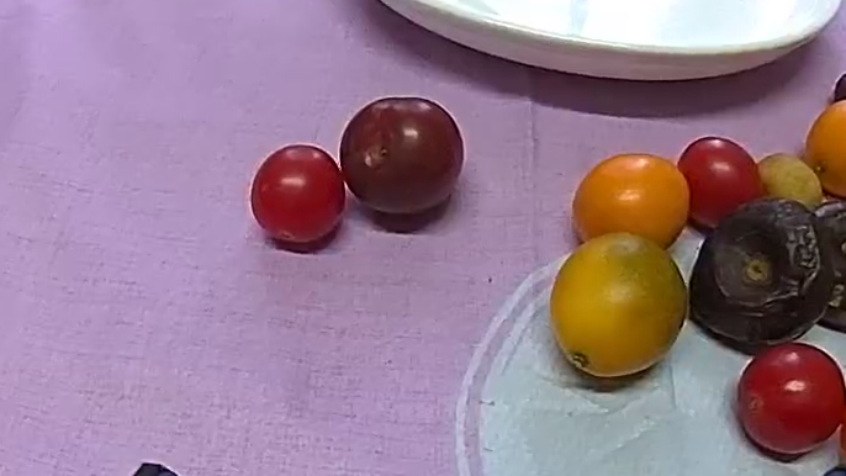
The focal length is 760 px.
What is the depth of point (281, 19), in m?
0.321
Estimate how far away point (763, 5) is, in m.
0.352
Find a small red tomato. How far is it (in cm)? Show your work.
Position in the image: (299, 194)
Endpoints: (297, 144), (297, 252)
Size in the image = 252 - 144 = 108 px
True size ~ 3.4 cm
Distance = focal length * true size / size in the image = 760 * 3.4 / 108 = 23.9 cm
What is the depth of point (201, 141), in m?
0.267
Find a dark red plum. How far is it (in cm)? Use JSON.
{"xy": [401, 154], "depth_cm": 22.8}
